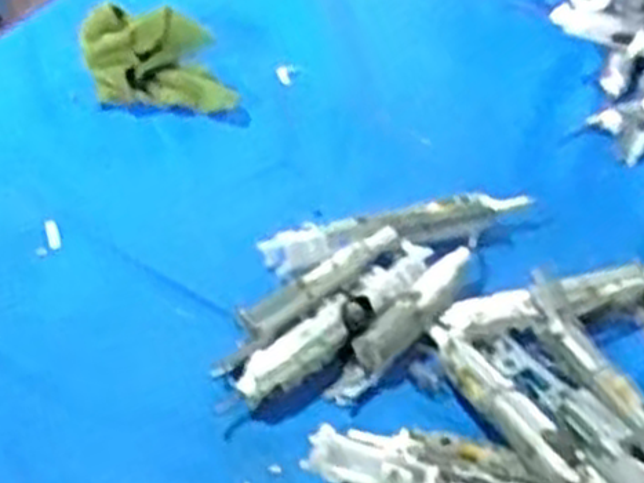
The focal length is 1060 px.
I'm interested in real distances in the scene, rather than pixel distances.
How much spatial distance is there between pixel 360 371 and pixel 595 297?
0.135 meters

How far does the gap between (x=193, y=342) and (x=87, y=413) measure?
2.58 inches

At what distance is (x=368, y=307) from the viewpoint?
1.830ft

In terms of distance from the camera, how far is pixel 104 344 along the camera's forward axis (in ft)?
1.771

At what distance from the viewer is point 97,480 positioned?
1.614 ft

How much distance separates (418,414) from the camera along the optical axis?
0.536 m

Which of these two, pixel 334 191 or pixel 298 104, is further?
pixel 298 104

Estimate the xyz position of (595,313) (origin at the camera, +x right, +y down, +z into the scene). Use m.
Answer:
(0.145, 0.038, 0.595)

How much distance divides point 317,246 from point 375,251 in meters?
0.032

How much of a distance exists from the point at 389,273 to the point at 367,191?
10.4 centimetres

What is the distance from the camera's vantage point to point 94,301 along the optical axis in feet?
1.827

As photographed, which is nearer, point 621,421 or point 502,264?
point 621,421

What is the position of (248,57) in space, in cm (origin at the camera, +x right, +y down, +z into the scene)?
(-5.3, -13.3, 76.1)

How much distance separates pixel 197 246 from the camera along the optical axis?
1.976ft

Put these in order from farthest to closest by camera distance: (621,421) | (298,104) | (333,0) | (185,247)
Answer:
(333,0)
(298,104)
(185,247)
(621,421)

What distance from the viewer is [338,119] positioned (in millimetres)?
721

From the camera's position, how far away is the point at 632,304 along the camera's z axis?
1.958 feet

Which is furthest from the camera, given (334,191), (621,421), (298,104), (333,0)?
(333,0)

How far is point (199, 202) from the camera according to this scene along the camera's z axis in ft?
2.115

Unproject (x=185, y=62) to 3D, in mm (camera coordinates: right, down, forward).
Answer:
(-95, -124, 729)

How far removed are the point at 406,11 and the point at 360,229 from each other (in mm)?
311

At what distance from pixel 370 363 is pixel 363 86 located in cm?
26.9
